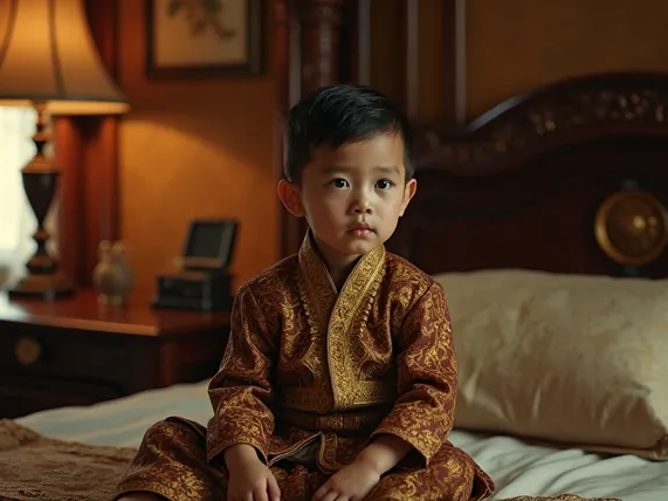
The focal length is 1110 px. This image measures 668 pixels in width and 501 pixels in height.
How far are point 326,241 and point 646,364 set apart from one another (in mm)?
672

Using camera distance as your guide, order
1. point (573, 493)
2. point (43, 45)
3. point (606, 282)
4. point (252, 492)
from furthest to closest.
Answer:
1. point (43, 45)
2. point (606, 282)
3. point (573, 493)
4. point (252, 492)

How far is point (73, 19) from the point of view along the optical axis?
2986mm

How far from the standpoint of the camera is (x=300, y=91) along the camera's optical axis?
276cm

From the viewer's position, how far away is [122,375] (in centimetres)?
260

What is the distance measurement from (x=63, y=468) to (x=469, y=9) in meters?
1.55

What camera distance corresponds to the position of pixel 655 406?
5.68 ft

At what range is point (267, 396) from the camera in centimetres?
144

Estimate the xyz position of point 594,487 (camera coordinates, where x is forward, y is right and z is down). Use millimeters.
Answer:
(1547, 365, 332)

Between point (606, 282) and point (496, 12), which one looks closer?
point (606, 282)

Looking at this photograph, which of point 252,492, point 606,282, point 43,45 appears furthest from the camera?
point 43,45

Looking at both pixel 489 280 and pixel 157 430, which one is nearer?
pixel 157 430

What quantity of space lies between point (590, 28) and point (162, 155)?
1353mm

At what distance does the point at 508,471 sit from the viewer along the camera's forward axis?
1.67m

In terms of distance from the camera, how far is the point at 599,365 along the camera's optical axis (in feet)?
5.94

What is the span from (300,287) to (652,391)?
63 centimetres

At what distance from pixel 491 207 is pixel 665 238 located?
0.41m

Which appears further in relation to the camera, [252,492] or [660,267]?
[660,267]

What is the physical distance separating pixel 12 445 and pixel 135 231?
1609 millimetres

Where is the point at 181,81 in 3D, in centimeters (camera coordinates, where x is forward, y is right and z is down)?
(322, -44, -49)

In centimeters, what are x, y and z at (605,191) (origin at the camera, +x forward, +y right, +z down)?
(240, 59, -13)

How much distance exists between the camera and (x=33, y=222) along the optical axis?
3383 millimetres

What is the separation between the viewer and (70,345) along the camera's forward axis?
105 inches
